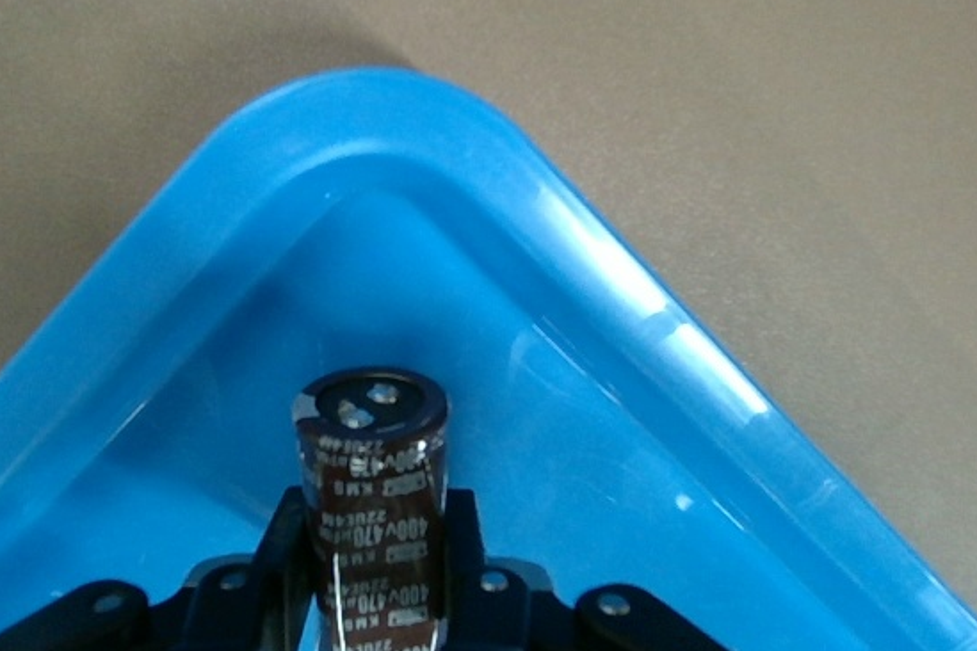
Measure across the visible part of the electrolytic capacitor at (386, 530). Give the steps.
Actual size ≈ 2.5 cm
Endpoints: (312, 530), (442, 530)
Size in pixels = 442 - 312 = 130 px
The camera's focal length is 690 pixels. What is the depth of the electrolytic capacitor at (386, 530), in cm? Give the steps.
Distance = focal length × actual size / size in pixels = 690 × 2.5 / 130 = 13.3 cm
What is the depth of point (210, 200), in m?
0.111
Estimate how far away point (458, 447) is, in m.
0.161
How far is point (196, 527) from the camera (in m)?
0.162
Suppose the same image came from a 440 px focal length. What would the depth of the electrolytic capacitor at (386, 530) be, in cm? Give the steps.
Distance = focal length × actual size / size in pixels = 440 × 2.5 / 130 = 8.5 cm
